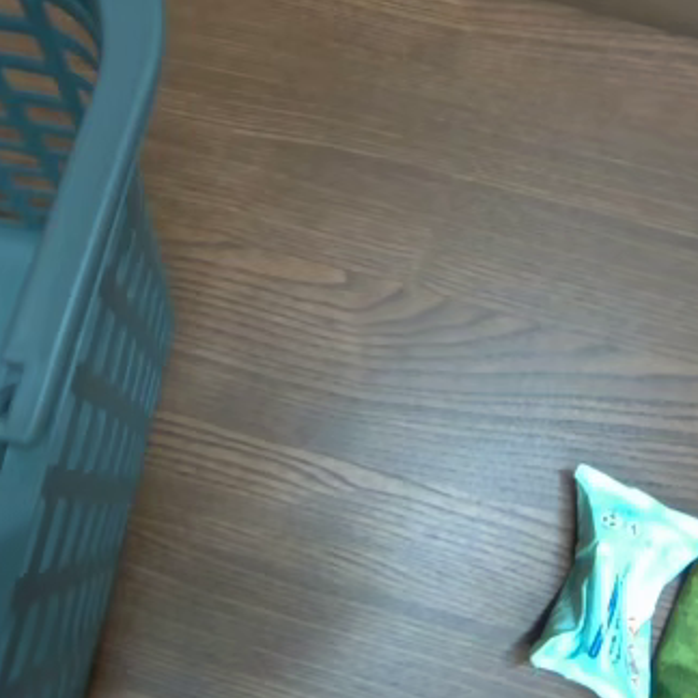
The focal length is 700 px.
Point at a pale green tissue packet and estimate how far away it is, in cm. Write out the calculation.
Position in the image: (643, 541)
Opposite edges: (582, 682), (648, 495)
Size in the image = sqrt((648 - 582)^2 + (682 - 495)^2) = 198 px
True size ≈ 11.4 cm
Depth = focal length * true size / size in the image = 700 * 11.4 / 198 = 40.3 cm
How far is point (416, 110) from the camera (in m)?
0.506
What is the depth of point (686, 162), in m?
0.500
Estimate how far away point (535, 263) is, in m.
0.479
